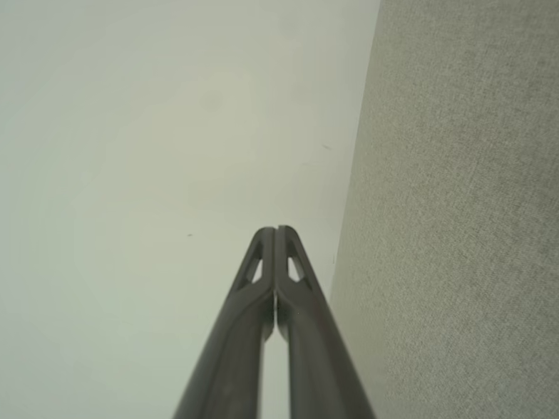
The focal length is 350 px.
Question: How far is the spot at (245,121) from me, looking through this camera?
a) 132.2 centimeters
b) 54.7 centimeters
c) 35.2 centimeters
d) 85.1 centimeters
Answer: b) 54.7 centimeters

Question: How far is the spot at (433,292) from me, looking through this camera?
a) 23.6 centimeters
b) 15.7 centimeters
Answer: a) 23.6 centimeters

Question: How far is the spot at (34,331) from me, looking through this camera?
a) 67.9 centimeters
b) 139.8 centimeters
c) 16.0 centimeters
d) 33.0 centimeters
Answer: a) 67.9 centimeters

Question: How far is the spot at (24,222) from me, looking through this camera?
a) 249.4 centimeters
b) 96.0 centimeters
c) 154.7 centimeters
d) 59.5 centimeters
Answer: d) 59.5 centimeters

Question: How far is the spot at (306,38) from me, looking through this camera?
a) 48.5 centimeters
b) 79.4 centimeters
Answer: a) 48.5 centimeters

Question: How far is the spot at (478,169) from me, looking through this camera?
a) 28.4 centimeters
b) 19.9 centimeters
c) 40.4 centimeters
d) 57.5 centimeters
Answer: b) 19.9 centimeters

